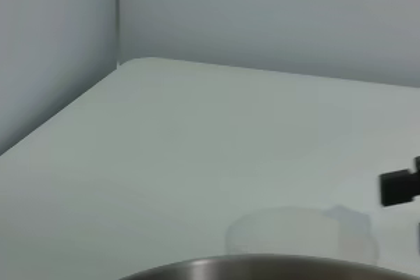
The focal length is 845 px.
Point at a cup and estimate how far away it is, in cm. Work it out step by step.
Position in the image: (303, 231)
Opposite edges: (232, 225), (376, 237)
Apparent size = sqrt((376 - 232)^2 + (237 - 225)^2) = 144 px
Actual size: about 9.1 cm
Distance from the camera = focal length * actual size / apparent size = 845 * 9.1 / 144 = 53.4 cm
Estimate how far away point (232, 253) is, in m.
0.540
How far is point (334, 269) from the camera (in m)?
0.361
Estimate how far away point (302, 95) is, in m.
0.768
